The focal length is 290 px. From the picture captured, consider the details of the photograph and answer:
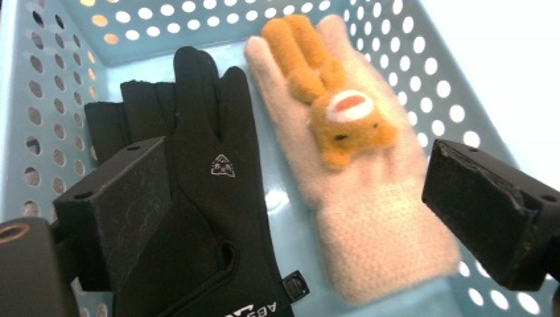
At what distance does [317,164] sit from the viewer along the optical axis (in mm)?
158

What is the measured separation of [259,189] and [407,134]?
9.1cm

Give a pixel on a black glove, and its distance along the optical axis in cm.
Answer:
[211, 172], 15.7 cm

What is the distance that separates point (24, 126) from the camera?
0.12 meters

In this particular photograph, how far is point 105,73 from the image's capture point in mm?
216

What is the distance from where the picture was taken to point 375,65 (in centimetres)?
20.3

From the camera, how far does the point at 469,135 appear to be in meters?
0.14

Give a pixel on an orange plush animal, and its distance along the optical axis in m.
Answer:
(337,112), 0.145 m

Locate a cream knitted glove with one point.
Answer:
(369, 218)

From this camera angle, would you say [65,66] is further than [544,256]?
Yes

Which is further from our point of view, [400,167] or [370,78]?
[370,78]

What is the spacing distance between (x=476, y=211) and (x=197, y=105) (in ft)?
0.48

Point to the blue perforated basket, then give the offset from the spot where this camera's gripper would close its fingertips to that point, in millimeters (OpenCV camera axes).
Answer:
(60, 85), offset (-126, -36, 49)

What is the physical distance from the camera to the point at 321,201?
15.3 centimetres

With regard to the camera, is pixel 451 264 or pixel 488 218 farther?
pixel 451 264

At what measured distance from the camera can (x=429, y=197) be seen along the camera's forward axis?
0.09 m

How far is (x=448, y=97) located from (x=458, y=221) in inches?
3.59

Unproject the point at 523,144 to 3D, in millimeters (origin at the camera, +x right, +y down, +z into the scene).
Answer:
(190, -11, 221)

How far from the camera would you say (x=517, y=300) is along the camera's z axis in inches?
5.25

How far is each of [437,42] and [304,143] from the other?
8.7cm

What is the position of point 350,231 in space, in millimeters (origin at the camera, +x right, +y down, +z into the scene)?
(35, 37, 143)
